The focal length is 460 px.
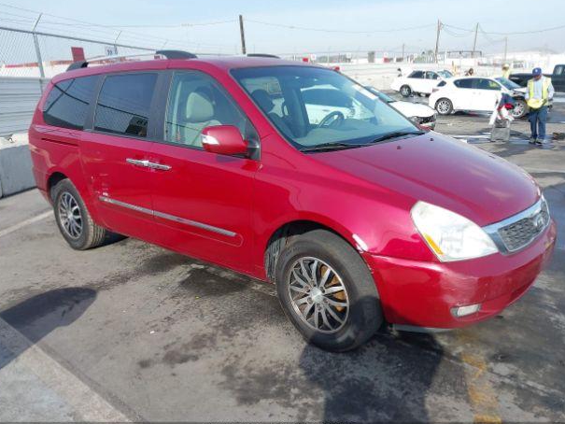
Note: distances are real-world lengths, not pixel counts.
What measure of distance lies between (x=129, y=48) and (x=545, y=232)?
47.6 ft

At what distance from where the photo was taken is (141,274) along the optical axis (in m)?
4.20

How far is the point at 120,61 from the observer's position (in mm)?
4608

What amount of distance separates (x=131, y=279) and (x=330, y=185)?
2.28m

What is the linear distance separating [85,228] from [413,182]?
3406 millimetres

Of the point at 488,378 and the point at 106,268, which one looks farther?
the point at 106,268

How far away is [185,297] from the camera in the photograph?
3712 millimetres

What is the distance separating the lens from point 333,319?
9.47ft

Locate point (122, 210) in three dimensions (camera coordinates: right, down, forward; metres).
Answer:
(-1.42, -0.01, 4.07)

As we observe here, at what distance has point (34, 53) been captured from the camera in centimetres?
1116

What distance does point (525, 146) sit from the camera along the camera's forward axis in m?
10.5

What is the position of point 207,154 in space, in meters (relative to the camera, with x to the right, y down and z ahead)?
(-0.53, -0.41, 3.25)

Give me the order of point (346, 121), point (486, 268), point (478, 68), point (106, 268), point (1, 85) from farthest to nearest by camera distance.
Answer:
point (478, 68)
point (1, 85)
point (106, 268)
point (346, 121)
point (486, 268)

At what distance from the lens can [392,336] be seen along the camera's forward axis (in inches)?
120

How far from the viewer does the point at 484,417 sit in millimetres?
2341

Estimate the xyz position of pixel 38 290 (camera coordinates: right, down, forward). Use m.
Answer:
(-2.11, 0.68, 3.97)

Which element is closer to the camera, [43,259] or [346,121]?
[346,121]

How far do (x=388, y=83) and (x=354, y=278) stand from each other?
38027 millimetres

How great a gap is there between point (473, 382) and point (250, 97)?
2268 millimetres

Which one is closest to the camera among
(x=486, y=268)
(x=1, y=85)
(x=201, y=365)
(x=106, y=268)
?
(x=486, y=268)

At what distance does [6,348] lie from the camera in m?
3.11

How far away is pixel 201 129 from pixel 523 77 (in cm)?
2111

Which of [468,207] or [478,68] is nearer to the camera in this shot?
[468,207]
